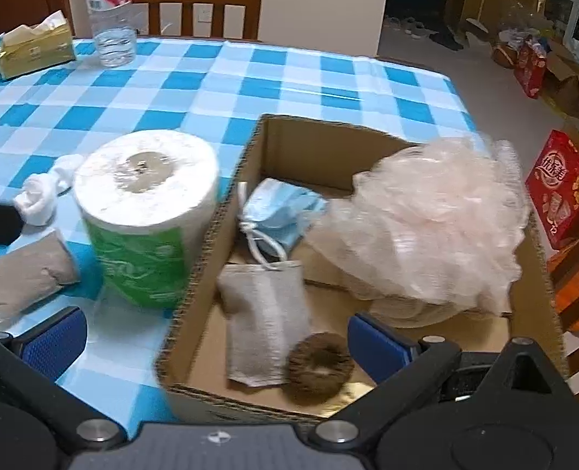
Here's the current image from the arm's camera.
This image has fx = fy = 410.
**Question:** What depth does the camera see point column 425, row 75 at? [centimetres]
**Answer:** approx. 64.6 cm

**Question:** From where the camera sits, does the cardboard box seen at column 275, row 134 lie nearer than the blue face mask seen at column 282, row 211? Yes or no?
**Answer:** no

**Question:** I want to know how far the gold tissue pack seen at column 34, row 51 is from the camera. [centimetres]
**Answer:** approx. 52.2 cm

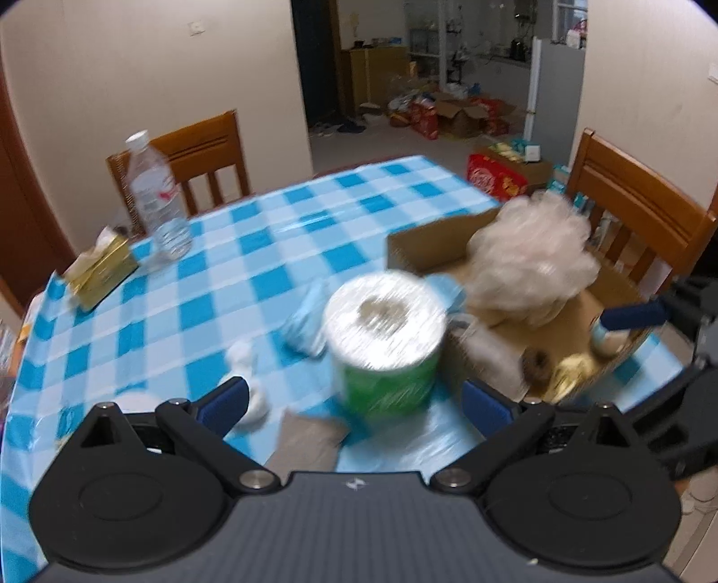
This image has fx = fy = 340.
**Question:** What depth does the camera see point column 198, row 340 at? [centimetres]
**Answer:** approx. 39.1 cm

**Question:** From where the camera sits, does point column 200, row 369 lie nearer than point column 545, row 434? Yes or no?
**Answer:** no

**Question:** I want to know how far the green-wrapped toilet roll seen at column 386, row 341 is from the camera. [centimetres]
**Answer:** approx. 25.2 cm

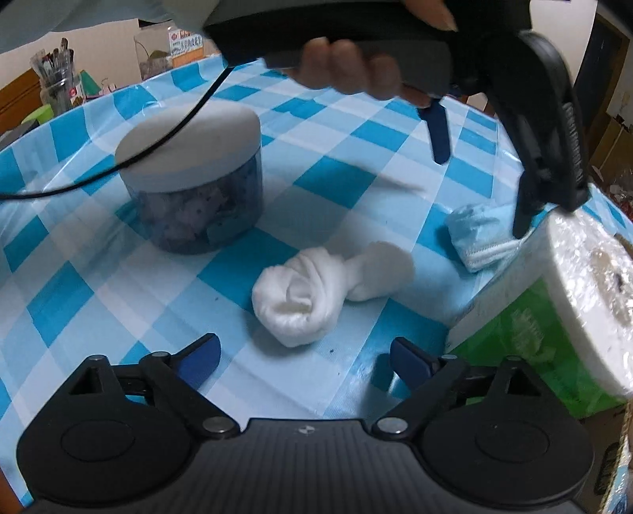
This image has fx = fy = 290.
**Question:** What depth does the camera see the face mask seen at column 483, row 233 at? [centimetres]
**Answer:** approx. 18.8 cm

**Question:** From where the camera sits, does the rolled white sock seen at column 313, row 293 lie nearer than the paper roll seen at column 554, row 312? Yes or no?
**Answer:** no

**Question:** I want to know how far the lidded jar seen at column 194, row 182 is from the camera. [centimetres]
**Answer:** approx. 14.7 cm

